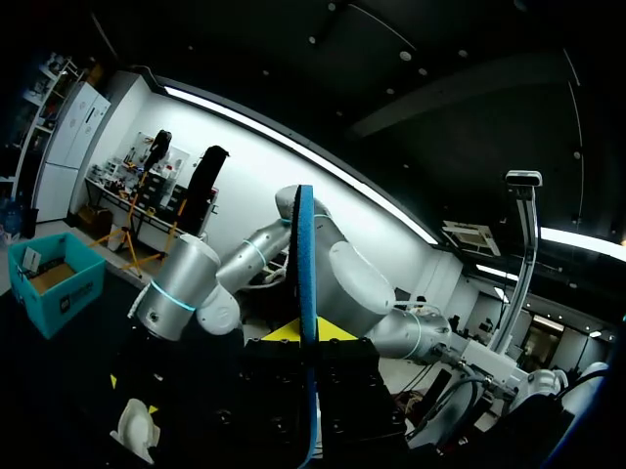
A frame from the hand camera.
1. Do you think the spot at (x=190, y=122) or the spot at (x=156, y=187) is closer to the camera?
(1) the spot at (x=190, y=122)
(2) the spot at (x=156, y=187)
2
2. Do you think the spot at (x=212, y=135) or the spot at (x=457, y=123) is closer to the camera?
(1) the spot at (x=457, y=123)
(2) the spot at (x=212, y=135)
1
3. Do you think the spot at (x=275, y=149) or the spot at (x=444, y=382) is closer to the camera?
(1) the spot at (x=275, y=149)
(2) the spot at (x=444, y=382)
2
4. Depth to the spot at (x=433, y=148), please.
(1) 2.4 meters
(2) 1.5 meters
1
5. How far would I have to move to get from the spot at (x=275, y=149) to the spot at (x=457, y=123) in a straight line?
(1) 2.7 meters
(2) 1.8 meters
1
